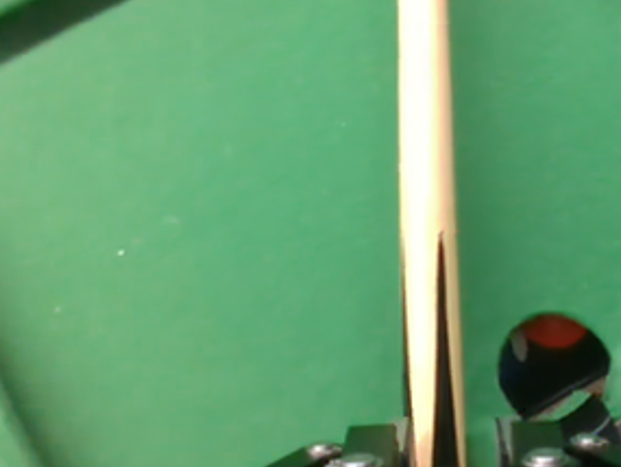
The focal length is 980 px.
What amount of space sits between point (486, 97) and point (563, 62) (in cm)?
2.6

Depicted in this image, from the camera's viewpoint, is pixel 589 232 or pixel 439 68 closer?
pixel 439 68

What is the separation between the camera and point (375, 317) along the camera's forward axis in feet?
0.999

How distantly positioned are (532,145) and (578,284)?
1.79 inches

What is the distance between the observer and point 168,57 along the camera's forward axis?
310 millimetres

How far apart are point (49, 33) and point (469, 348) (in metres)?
0.160

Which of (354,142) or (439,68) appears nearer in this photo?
(439,68)

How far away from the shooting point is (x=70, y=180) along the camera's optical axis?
31.5cm

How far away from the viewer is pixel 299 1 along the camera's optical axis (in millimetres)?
305

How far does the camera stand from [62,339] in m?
0.316

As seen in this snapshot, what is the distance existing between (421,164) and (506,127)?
0.132 feet

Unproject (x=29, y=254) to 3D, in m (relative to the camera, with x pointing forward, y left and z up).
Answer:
(0.317, 0.083, -0.006)

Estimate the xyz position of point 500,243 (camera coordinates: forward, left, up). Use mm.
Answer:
(299, -58, -3)

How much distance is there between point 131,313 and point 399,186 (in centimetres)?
8.9

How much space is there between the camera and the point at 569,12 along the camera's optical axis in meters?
0.294

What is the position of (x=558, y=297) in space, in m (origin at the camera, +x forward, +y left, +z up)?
(0.297, -0.076, -0.020)

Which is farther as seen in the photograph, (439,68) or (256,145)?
(256,145)

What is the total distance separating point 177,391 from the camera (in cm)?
31.3

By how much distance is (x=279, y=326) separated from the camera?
0.308 metres

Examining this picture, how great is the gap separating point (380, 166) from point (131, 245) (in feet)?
0.258

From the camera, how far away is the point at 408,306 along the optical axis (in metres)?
0.276
